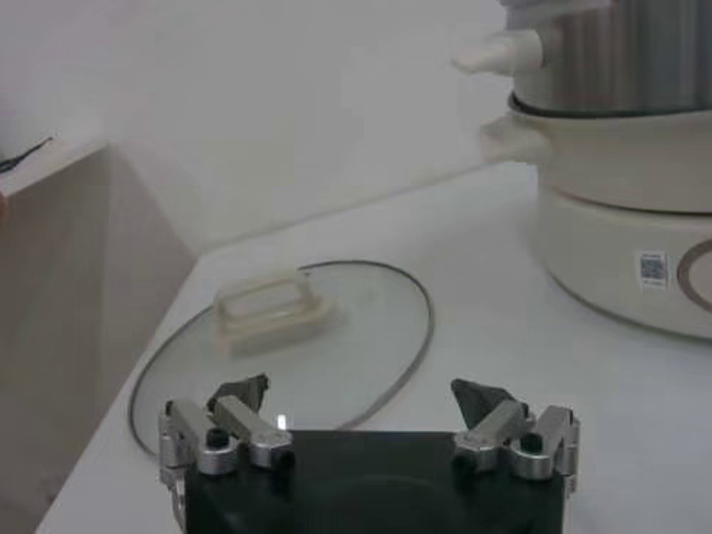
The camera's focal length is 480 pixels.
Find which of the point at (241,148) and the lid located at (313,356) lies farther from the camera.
Given the point at (241,148) and the lid located at (313,356), the farther one from the lens is the point at (241,148).

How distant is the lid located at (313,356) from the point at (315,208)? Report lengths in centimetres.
The point at (315,208) and the lid located at (313,356) sit about 33.8 cm from each other.

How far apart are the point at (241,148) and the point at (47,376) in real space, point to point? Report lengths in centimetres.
distance from the point at (241,148) to the point at (47,376) is roughly 55.1 cm

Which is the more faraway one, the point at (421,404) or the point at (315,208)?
Between the point at (421,404) and the point at (315,208), the more distant from the lens is the point at (315,208).

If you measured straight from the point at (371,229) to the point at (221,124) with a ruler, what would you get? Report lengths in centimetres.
Measured point to point, the point at (371,229) and the point at (221,124) are 25.3 cm apart.

